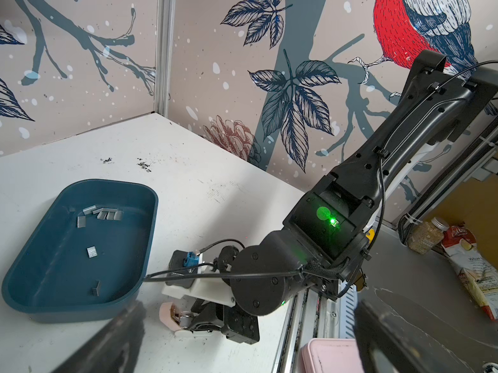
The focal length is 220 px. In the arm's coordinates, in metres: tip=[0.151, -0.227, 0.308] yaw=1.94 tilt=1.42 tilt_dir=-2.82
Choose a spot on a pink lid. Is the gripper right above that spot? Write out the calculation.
Pink lid: pixel (170, 312)
Where the gripper would land: below the image
Offset right in the image ≈ -0.044 m
Offset up in the image ≈ 0.105 m
Image right, in the arm's axes = (cos(yaw), sin(yaw)) = (cos(1.94), sin(1.94)) = (-0.361, 0.933)
Image up, in the arm's axes = (-sin(yaw), cos(yaw)) = (-0.933, -0.361)
Move = offset right × image right + offset up × image up = -0.044 × (-0.361, 0.933) + 0.105 × (-0.933, -0.361) = (-0.082, -0.079) m
Target = tip + move = (0.151, -0.227) + (-0.082, -0.079) = (0.069, -0.306) m
Length of the move = √((-0.082)² + (-0.079)²) = 0.114 m
Lined up (within 0.02 m)? 0.114 ≥ 0.02, so no
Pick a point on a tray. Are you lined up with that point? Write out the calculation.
Tray: pixel (76, 308)
Where the gripper would land: below the image
Offset right in the image ≈ -0.158 m
Offset up in the image ≈ 0.094 m
Image right, in the arm's axes = (cos(yaw), sin(yaw)) = (cos(1.94), sin(1.94)) = (-0.361, 0.933)
Image up, in the arm's axes = (-sin(yaw), cos(yaw)) = (-0.933, -0.361)
Move = offset right × image right + offset up × image up = -0.158 × (-0.361, 0.933) + 0.094 × (-0.933, -0.361) = (-0.031, -0.181) m
Target = tip + move = (0.151, -0.227) + (-0.031, -0.181) = (0.120, -0.408) m
Length of the move = √((-0.031)² + (-0.181)²) = 0.184 m
Lined up (within 0.02 m)? 0.184 ≥ 0.02, so no
